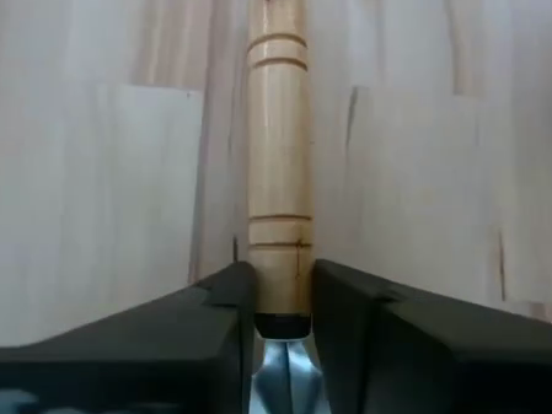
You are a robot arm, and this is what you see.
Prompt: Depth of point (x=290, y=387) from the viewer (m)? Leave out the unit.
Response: 0.102

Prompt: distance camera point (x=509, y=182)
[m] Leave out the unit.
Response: 0.128

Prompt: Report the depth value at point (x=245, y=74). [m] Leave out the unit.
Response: 0.120

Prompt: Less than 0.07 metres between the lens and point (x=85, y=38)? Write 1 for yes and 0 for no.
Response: 0

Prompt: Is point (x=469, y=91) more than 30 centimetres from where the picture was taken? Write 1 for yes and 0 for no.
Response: 0

